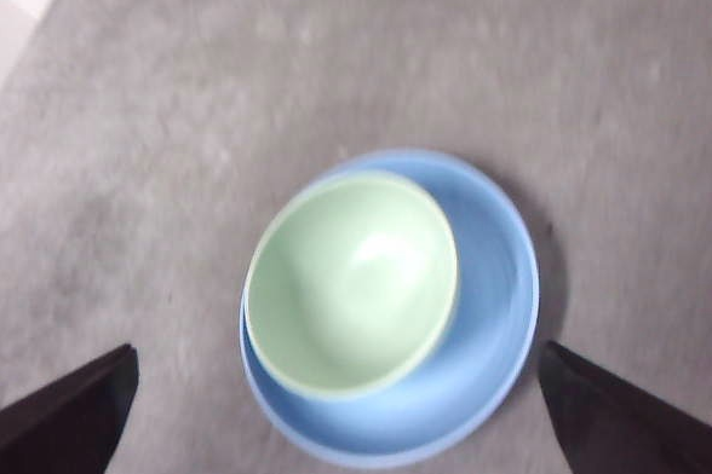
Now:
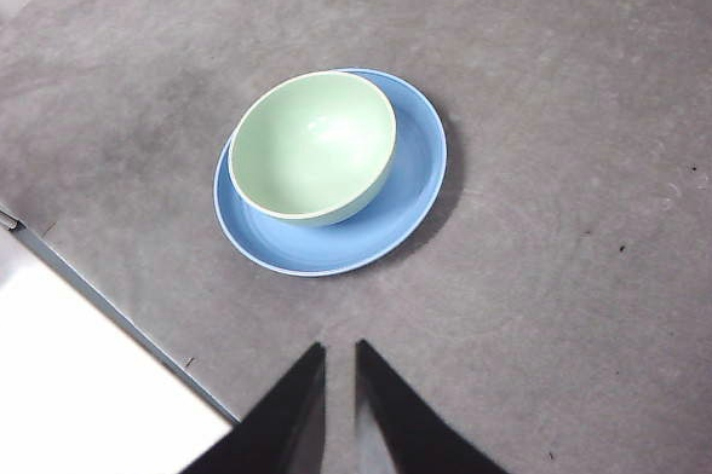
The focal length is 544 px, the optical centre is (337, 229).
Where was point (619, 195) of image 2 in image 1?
[524, 176]
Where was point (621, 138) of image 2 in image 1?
[509, 116]
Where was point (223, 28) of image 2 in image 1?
[114, 147]
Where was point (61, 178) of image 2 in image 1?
out of view
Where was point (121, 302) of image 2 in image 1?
hidden
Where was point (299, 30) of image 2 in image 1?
[181, 123]
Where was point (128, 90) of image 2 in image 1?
[42, 239]
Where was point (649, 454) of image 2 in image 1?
hidden
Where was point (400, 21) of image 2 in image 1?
[269, 79]
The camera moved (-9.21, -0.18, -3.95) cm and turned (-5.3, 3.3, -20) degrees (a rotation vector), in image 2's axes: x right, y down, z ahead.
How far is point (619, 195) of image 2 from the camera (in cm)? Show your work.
In image 1: (524, 176)
Lens distortion: small
With the camera's turn undone = (524, 176) rotated by (5.3, -3.3, 20) degrees = (507, 189)
Disparity in x = 507 − 619 = -112 px
Pixels from centre = 507 − 337 = 170 px
Depth = (focal length × move right − pixels from centre × move ahead) ÷ disparity = (544 × (-9.21) − 170 × (-3.95)) ÷ (-112) = (-5010.24 − (-671.5)) ÷ (-112) = -4338.74 ÷ (-112) = 38.7 cm
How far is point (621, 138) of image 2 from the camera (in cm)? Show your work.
In image 1: (509, 116)
Lens distortion: small
With the camera's turn undone = (509, 116) rotated by (5.3, -3.3, 20) degrees = (515, 127)
Disparity in x = 515 − 621 = -106 px
Pixels from centre = 515 − 337 = 178 px
Depth = (focal length × move right − pixels from centre × move ahead) ÷ disparity = (544 × (-9.21) − 178 × (-3.95)) ÷ (-106) = (-5010.24 − (-703.1)) ÷ (-106) = -4307.14 ÷ (-106) = 40.6 cm
